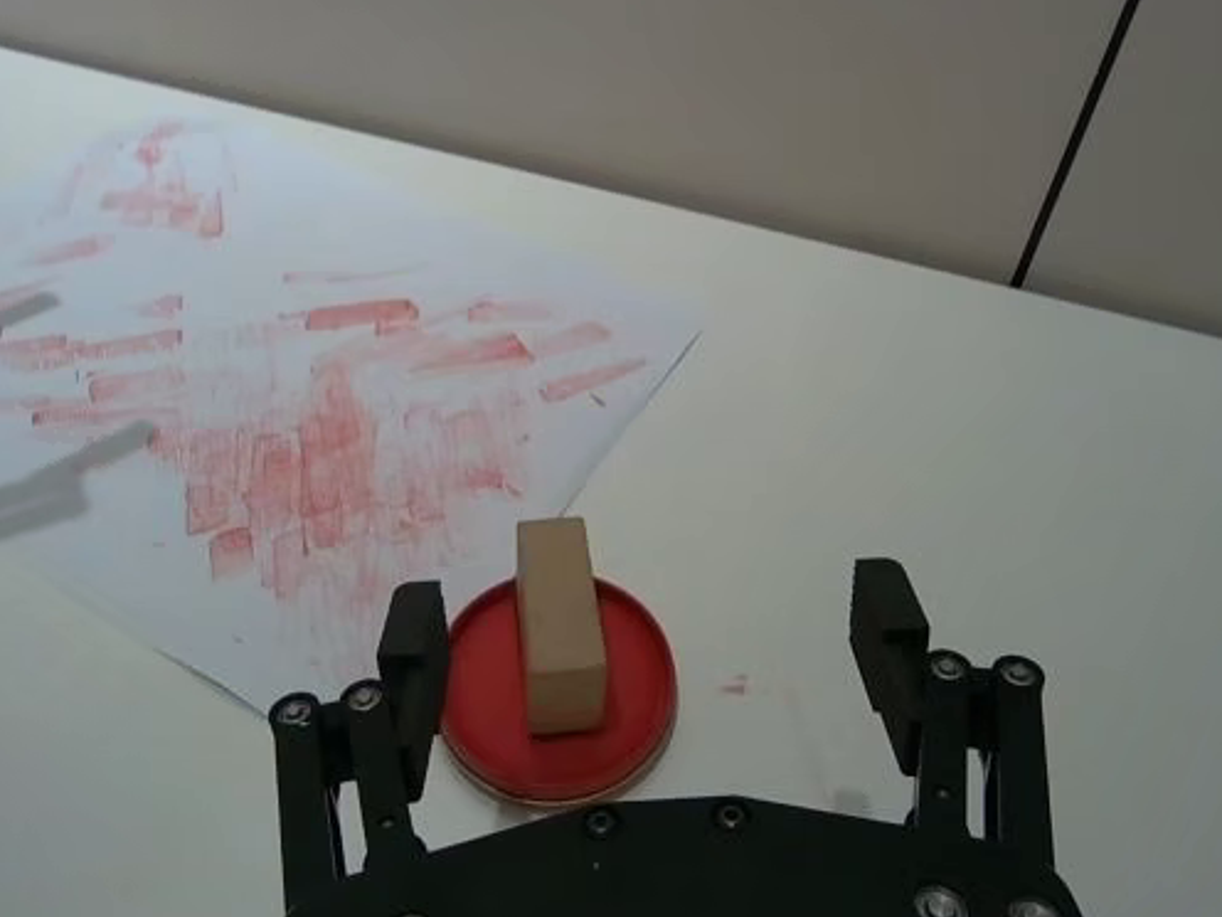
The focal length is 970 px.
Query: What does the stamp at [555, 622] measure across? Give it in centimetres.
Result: 1.9
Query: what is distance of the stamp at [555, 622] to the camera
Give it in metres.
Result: 0.234
